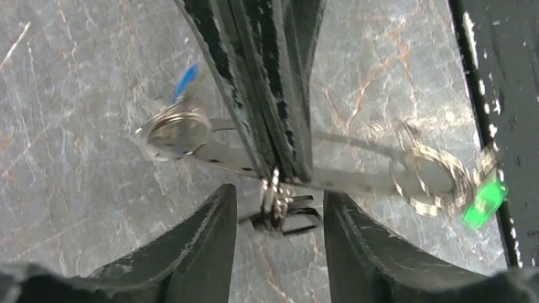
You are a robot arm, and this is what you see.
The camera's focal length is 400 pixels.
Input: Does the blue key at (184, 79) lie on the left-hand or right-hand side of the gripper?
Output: Left
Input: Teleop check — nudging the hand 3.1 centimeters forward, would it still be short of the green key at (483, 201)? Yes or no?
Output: Yes
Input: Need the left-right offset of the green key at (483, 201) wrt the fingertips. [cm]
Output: 14.5 centimeters to the right
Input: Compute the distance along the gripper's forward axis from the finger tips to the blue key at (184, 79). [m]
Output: Roughly 0.169 meters
